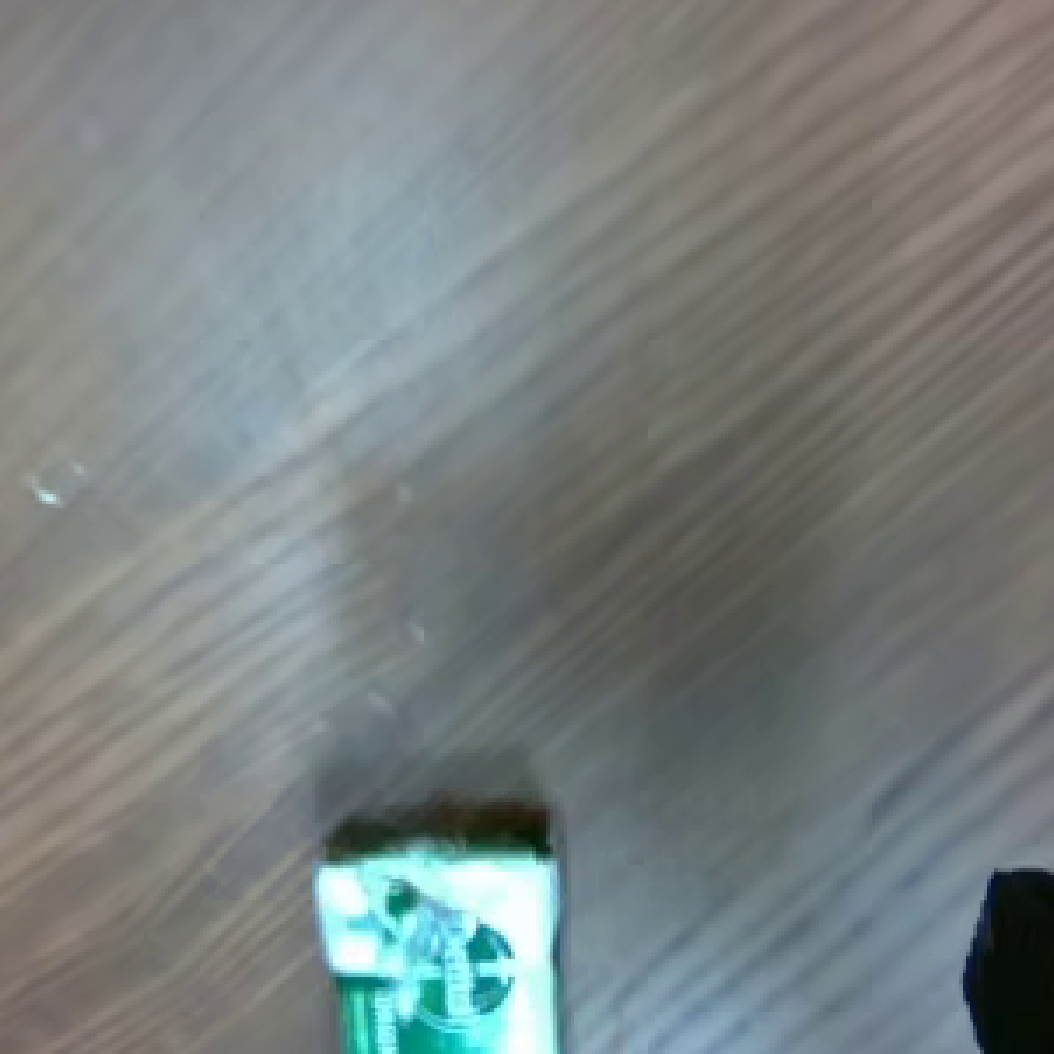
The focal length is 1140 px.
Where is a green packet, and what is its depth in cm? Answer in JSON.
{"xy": [435, 884], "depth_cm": 26.2}
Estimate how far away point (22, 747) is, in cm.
29.4
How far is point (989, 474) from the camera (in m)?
0.269
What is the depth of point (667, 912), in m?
0.286
